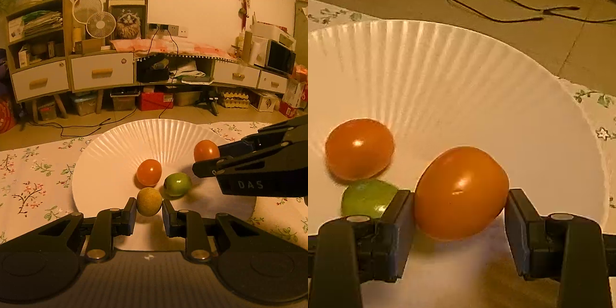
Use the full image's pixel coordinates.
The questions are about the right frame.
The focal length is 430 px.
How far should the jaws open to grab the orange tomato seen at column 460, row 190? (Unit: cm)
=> 3.5
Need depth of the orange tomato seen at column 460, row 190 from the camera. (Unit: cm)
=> 13.7
